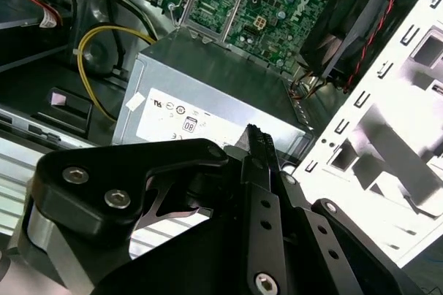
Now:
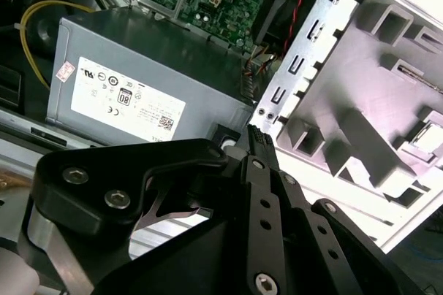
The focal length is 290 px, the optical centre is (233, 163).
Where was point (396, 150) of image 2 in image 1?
[425, 164]
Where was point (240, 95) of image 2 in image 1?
[298, 122]
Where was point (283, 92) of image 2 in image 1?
[346, 123]
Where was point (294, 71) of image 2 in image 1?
[359, 105]
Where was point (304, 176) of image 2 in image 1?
[332, 188]
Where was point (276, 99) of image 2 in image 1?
[339, 130]
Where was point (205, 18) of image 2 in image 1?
[249, 40]
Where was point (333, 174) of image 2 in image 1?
[364, 188]
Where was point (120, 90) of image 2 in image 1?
[186, 118]
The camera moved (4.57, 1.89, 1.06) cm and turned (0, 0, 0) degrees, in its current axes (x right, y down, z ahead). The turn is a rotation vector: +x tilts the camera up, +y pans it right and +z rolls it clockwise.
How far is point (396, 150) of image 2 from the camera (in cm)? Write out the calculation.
Same point in image 1: (425, 164)
Lens distortion: small
Corrected for the turn = (425, 164) rotated by (0, 0, 0) degrees = (425, 164)
Disparity in x = 425 - 396 = 29 px
Pixels from centre = 425 - 233 = 192 px
Depth = (focal length · move right - pixels from centre · move ahead) / disparity = (290 · 4.57 - 192 · 1.06) / 29 = (1325.3 - 203.52) / 29 = 1121.78 / 29 = 38.7 cm
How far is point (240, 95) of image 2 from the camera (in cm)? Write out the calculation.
Same point in image 1: (298, 122)
Lens distortion: small
Corrected for the turn = (298, 122) rotated by (0, 0, 0) degrees = (298, 122)
Disparity in x = 298 - 240 = 58 px
Pixels from centre = 298 - 233 = 65 px
Depth = (focal length · move right - pixels from centre · move ahead) / disparity = (290 · 4.57 - 65 · 1.06) / 58 = (1325.3 - 68.9) / 58 = 1256.4 / 58 = 21.7 cm
